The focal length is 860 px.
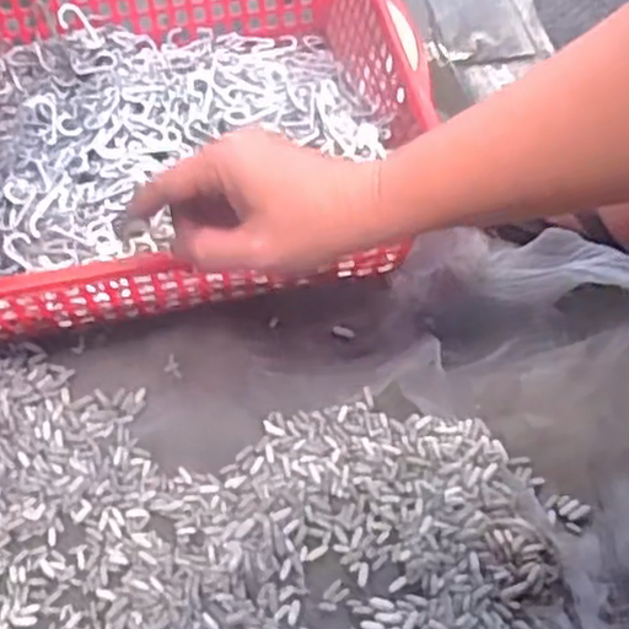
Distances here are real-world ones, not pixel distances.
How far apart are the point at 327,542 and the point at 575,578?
0.459 ft

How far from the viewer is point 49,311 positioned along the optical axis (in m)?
0.527

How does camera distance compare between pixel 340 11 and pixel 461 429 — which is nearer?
pixel 461 429

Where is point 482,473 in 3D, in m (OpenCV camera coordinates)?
(0.098, 0.093, 0.507)

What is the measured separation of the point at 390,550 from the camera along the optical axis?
0.495 meters

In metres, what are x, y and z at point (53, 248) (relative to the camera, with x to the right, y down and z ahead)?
(-0.168, -0.042, 0.543)

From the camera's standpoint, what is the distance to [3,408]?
1.734ft

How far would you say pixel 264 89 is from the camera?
0.611 m

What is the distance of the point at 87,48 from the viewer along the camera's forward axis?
2.140 feet

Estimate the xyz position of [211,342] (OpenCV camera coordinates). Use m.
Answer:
(-0.068, 0.018, 0.561)

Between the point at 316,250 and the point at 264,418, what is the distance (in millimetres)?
169

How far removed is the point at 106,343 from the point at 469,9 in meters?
0.416

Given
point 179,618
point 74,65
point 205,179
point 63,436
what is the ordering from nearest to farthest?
point 205,179 → point 179,618 → point 63,436 → point 74,65

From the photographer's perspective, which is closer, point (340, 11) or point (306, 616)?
point (306, 616)

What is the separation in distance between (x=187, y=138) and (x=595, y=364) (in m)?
0.305

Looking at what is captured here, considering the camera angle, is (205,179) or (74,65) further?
(74,65)

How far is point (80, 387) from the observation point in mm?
542

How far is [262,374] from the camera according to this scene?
21.32 inches

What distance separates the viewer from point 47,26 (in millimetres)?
644

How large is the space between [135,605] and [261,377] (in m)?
0.156

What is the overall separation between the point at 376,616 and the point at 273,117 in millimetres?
330

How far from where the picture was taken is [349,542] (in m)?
0.499

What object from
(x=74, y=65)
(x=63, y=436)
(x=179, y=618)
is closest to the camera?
(x=179, y=618)
